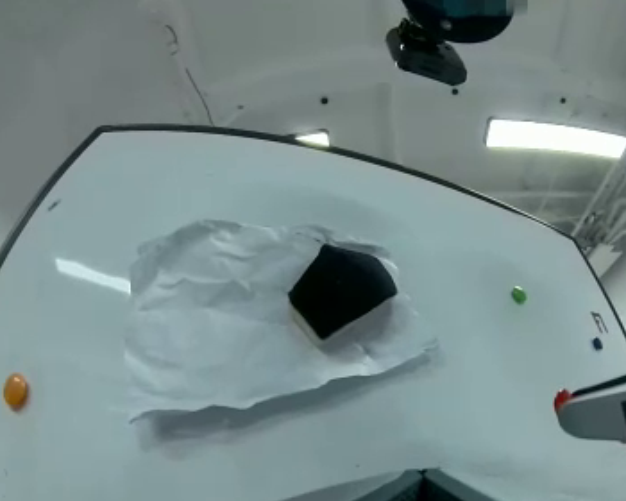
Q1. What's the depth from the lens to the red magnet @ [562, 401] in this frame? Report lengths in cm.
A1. 10.3 centimetres

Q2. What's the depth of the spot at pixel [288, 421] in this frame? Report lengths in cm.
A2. 20.4 centimetres

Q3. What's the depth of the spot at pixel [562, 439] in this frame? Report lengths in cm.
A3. 18.4 centimetres

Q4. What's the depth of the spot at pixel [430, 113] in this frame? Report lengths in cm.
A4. 229.7 centimetres

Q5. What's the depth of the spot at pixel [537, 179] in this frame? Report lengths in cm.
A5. 235.1 centimetres

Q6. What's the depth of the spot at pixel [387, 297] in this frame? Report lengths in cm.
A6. 27.6 centimetres

